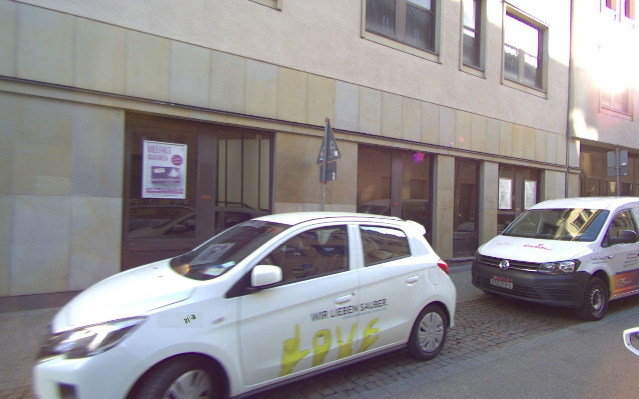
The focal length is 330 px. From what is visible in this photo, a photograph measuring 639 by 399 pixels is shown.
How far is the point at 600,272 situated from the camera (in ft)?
16.1

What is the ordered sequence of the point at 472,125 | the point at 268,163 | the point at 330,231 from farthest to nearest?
1. the point at 472,125
2. the point at 268,163
3. the point at 330,231

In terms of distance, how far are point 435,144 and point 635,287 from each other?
4490mm

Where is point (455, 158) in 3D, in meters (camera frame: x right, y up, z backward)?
(3.48, 1.10, -8.57)

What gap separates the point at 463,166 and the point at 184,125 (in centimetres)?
698

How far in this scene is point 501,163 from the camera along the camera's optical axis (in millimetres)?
9609

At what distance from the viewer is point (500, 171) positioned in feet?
31.6

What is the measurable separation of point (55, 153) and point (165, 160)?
4.55 feet

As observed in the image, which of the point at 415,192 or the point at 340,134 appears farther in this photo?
the point at 415,192

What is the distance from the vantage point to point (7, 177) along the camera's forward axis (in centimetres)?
426

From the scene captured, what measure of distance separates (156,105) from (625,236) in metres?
7.76

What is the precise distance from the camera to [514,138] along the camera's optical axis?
9.72m

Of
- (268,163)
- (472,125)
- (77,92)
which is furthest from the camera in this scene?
(472,125)

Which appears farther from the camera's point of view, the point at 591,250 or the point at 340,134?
the point at 340,134

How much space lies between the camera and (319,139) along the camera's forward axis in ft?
21.3

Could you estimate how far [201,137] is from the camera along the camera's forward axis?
5.54 metres

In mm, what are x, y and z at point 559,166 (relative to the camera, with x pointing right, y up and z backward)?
(7919, 1146, -10912)

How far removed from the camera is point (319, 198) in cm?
635

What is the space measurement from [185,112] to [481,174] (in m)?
7.61

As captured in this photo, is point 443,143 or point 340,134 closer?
point 340,134

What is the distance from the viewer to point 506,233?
19.1ft

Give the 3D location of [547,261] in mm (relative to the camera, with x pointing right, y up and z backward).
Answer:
(3255, -826, -4724)

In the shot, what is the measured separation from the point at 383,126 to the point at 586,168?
10.2m
